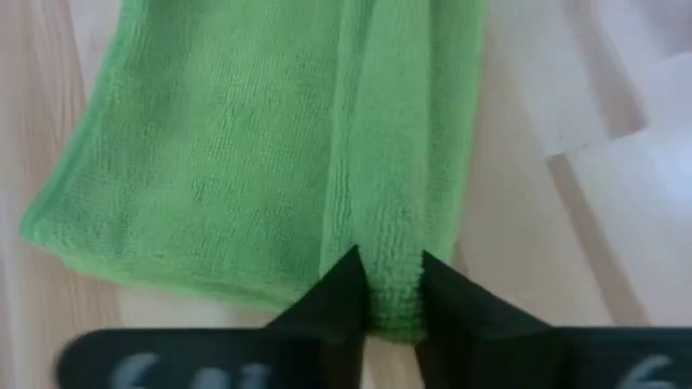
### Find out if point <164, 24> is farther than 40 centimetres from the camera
no

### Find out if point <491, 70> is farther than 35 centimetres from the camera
no

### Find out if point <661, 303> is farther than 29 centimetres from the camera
no

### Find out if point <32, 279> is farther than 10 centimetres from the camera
yes

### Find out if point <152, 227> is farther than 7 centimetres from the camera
yes

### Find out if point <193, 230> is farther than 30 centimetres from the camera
no

